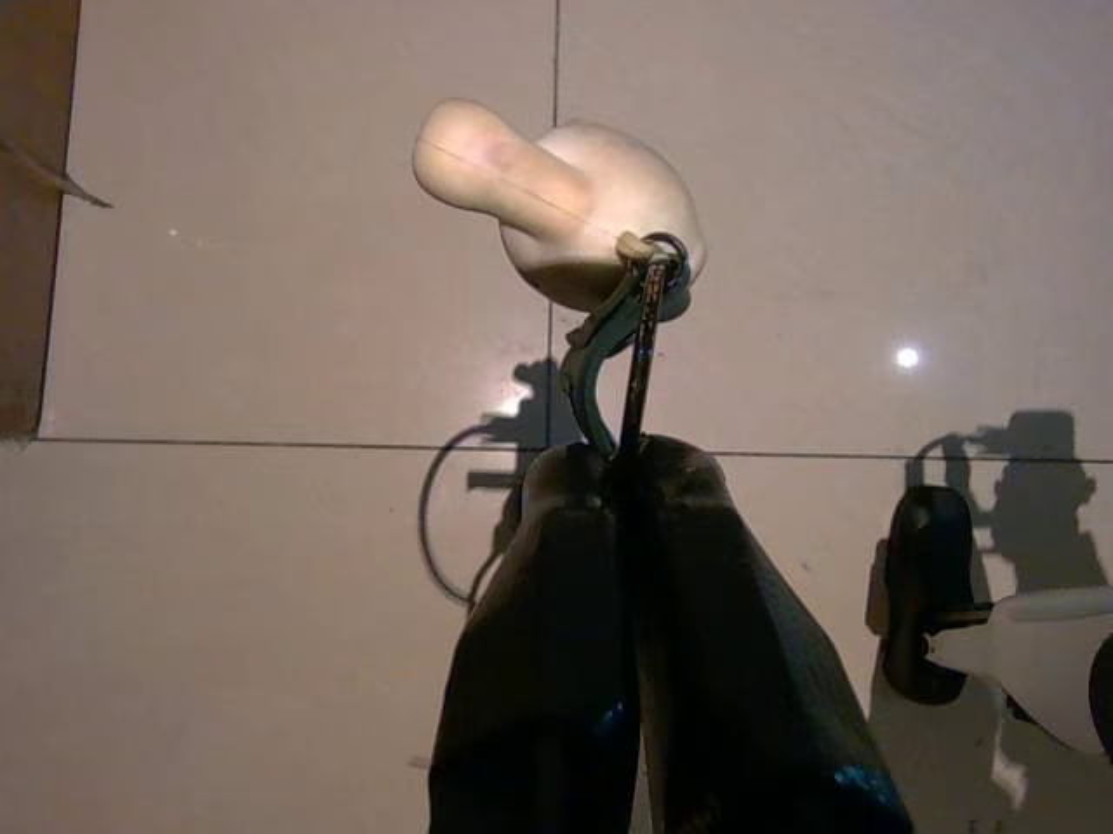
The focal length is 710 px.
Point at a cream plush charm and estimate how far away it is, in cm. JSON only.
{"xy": [566, 191], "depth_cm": 11.0}
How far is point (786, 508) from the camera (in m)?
0.634
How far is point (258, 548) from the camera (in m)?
0.606
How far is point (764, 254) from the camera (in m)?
0.634
